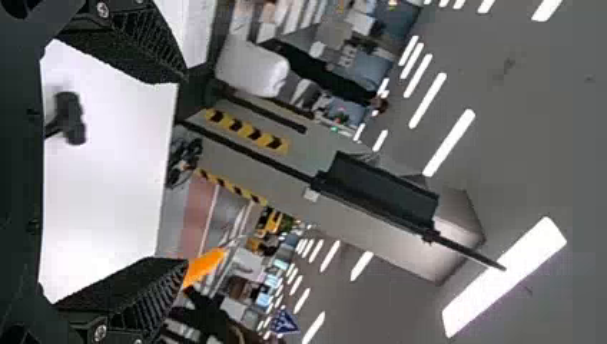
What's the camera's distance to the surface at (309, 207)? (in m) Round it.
2.96 m
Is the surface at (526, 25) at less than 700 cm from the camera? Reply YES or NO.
YES
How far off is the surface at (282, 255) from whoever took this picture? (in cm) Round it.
1138 cm
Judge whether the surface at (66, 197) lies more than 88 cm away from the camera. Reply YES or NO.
NO
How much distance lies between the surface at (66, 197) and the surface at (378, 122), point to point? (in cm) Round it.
1062 cm
